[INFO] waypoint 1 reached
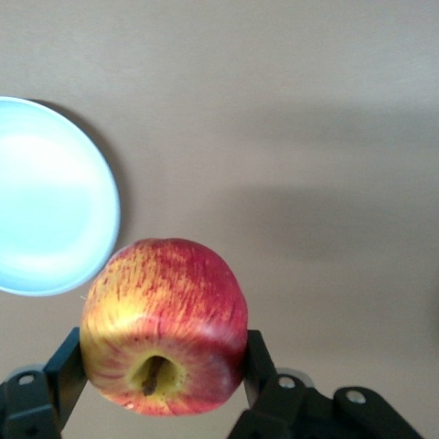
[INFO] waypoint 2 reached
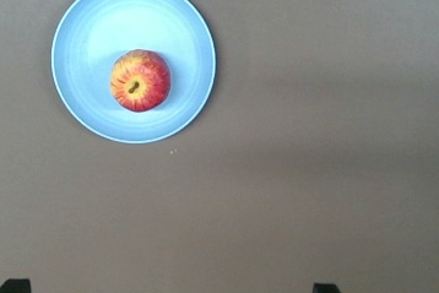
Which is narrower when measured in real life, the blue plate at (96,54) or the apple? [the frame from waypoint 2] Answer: the apple
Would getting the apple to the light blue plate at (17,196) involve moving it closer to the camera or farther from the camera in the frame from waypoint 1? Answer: farther
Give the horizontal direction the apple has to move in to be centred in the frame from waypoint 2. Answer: right
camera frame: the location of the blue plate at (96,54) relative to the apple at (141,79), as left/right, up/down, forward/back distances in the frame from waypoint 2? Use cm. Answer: left by 6.4 centimeters; up by 3.7 centimeters; forward by 5.2 centimeters
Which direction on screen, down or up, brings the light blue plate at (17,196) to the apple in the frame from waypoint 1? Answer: down
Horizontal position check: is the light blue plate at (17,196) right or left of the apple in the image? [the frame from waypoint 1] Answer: left
